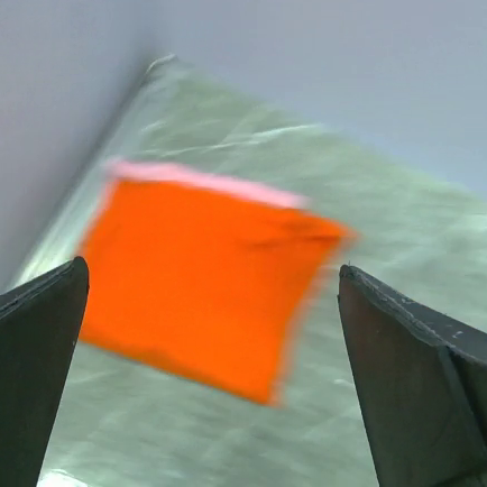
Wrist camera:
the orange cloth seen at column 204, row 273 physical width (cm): 22.8
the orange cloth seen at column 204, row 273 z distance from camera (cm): 45.7
